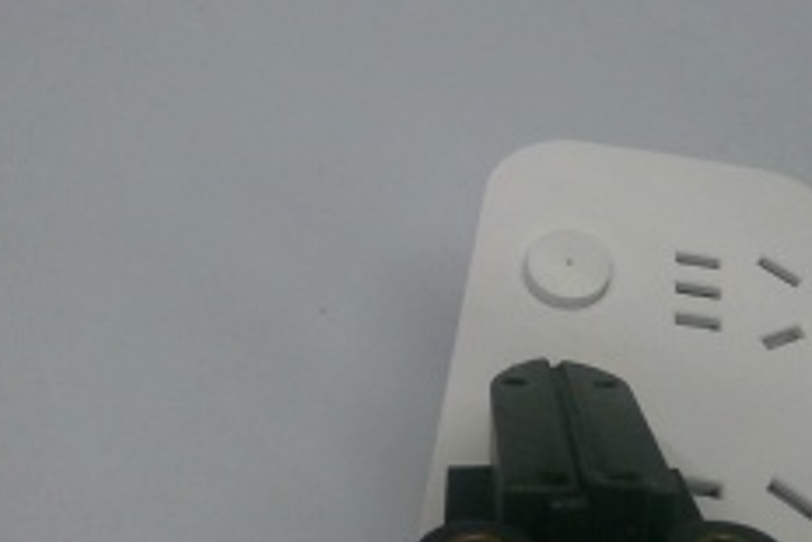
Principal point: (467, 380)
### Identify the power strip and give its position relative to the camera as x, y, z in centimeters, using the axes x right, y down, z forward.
(3.3, -1.9, 12.8)

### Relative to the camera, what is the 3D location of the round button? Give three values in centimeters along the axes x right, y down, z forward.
(1.7, -1.9, 12.5)

